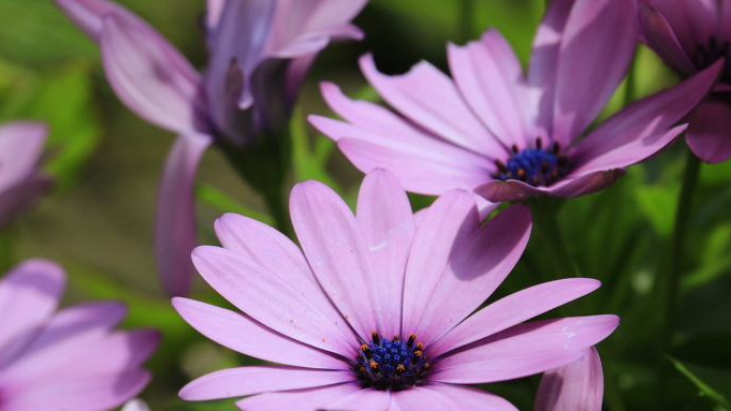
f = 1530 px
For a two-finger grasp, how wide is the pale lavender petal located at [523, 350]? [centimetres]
0.6 cm
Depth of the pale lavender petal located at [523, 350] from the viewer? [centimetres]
19.8 cm
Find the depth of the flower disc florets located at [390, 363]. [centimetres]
20.9 cm
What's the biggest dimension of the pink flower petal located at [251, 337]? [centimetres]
2.3 cm
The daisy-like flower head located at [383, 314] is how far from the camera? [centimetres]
21.7 cm
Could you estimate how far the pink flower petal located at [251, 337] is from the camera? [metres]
0.204 m
